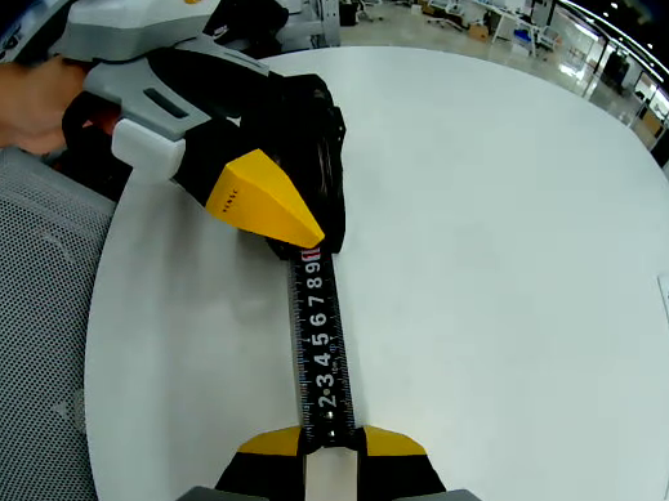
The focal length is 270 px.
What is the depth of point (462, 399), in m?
0.123
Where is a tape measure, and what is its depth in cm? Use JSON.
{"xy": [320, 353], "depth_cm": 11.5}
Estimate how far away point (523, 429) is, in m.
0.112
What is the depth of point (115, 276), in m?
0.166
